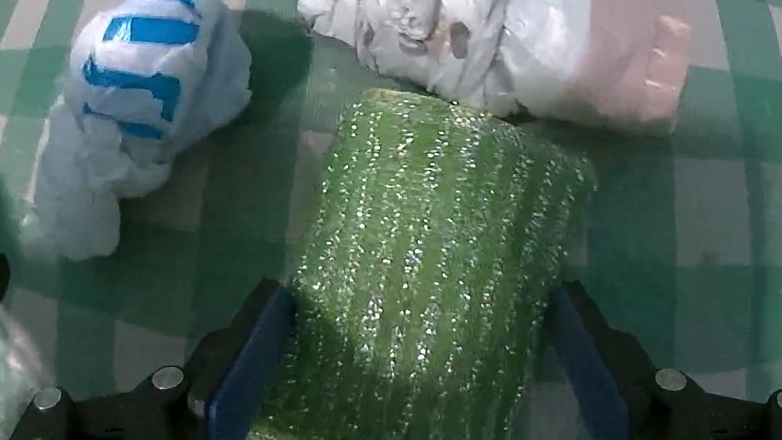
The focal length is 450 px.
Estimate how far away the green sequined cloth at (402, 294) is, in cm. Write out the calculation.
Physical size ≈ 6.5 cm
Edges: (298, 266), (539, 331)
Size in the image = √((539 − 298)² + (331 − 266)²) = 250 px
Depth = focal length × physical size ÷ size in the image = 450 × 6.5 ÷ 250 = 11.7 cm
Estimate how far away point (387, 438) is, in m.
0.10
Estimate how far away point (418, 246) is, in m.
0.11
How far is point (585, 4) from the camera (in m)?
0.10
